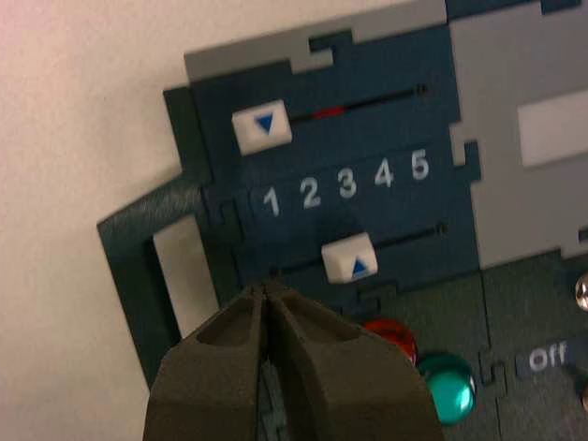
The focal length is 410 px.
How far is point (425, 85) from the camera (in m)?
0.152
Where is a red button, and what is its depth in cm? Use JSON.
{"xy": [386, 325], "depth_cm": 16.7}
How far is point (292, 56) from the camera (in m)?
0.146
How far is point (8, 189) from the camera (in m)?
0.229
